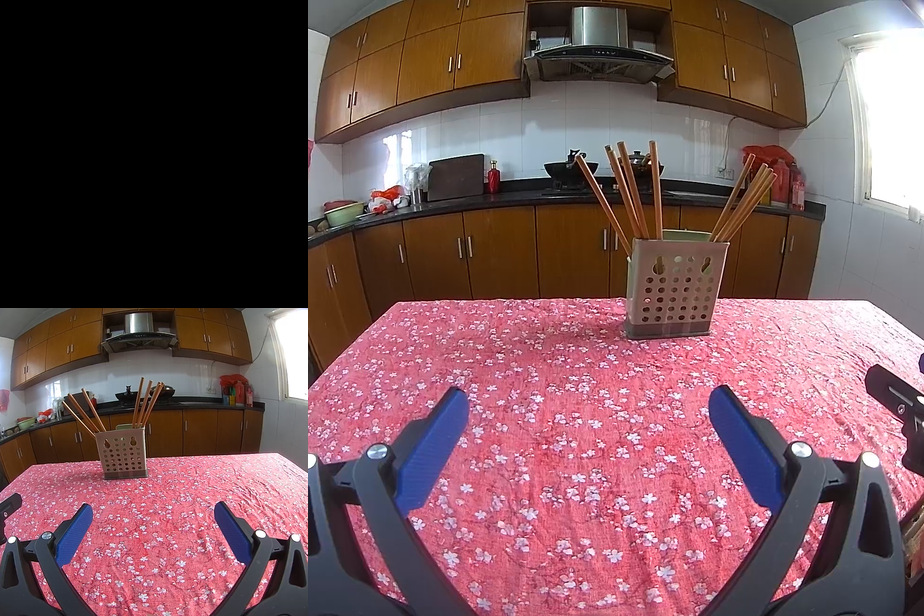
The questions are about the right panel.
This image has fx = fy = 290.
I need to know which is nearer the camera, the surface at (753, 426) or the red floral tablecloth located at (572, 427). The surface at (753, 426).
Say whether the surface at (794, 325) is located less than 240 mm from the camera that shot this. No.
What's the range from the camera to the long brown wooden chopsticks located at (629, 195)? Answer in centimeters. Roughly 31 cm.
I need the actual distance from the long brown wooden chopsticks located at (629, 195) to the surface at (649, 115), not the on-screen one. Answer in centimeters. Roughly 192 cm.
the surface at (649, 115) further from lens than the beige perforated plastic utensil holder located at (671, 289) Yes.
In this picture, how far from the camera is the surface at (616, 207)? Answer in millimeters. Roughly 1442 mm.
